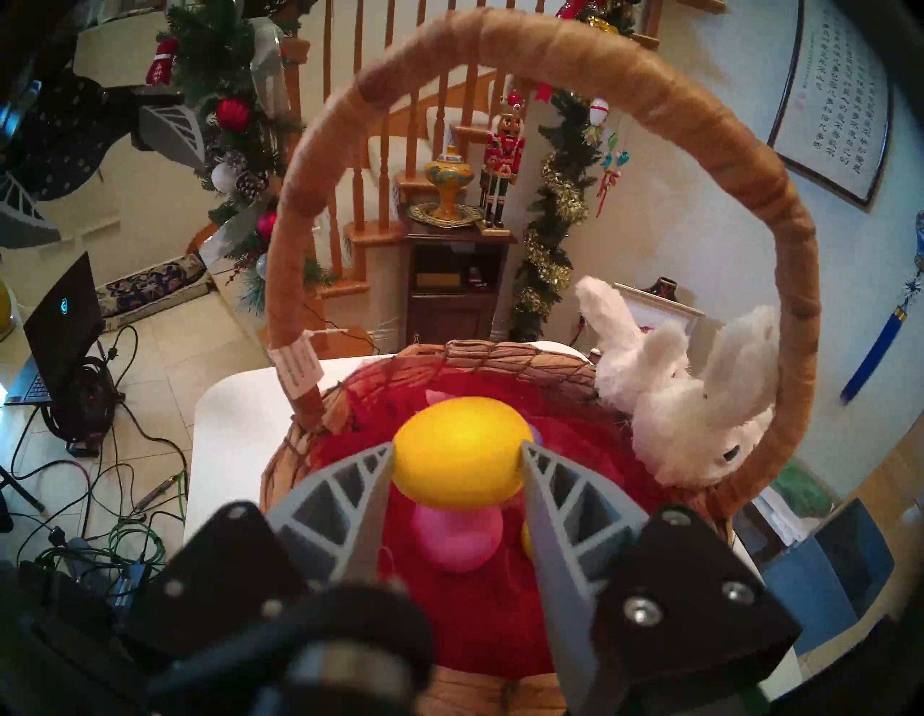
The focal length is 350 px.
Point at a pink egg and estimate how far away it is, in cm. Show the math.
Pixel: (457, 540)
Opposite edges: (416, 537), (501, 540)
Span in the image = √((501 - 416)² + (540 - 537)²) = 85 px
Actual span ≈ 3.5 cm
Distance from the camera = focal length × actual span / span in the image = 350 × 3.5 / 85 = 14.4 cm
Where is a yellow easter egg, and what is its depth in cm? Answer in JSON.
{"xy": [457, 449], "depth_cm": 11.4}
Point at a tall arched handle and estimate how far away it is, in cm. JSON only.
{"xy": [540, 55], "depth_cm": 6.6}
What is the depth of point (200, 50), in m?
0.527
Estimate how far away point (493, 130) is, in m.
0.887
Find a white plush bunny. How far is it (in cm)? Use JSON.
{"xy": [685, 401], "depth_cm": 16.0}
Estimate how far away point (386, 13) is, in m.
0.882
